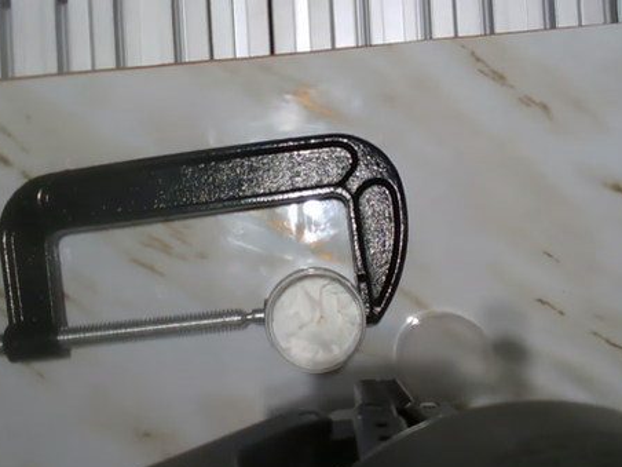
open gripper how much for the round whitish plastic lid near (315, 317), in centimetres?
approximately 6.5 centimetres
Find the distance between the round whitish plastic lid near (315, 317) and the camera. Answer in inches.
approximately 16.0 inches
